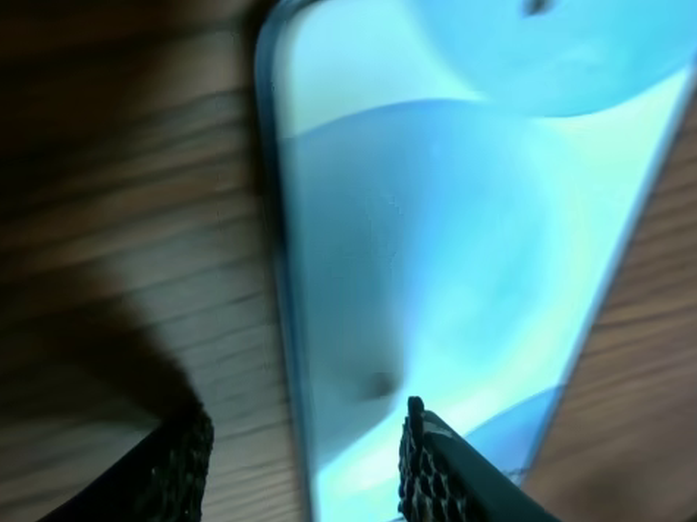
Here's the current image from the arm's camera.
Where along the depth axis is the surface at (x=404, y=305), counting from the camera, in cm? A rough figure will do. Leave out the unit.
9
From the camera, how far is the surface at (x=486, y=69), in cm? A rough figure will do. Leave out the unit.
7
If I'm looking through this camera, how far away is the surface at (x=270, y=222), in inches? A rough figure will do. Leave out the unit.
3
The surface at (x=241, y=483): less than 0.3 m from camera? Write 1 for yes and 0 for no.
1
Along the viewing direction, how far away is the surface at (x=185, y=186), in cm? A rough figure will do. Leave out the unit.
6
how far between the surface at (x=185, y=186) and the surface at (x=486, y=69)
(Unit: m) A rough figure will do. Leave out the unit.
0.05
